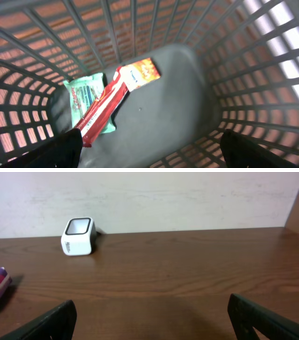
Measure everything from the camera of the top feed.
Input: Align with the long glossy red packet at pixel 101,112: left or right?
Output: left
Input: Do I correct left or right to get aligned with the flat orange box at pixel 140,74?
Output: left
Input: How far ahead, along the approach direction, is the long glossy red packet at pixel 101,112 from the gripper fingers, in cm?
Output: 16.9
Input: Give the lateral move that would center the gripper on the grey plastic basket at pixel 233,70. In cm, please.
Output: 15.9 to the right
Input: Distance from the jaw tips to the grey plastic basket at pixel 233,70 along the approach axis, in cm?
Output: 20.0
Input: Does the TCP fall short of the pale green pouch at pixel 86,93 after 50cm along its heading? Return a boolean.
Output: False
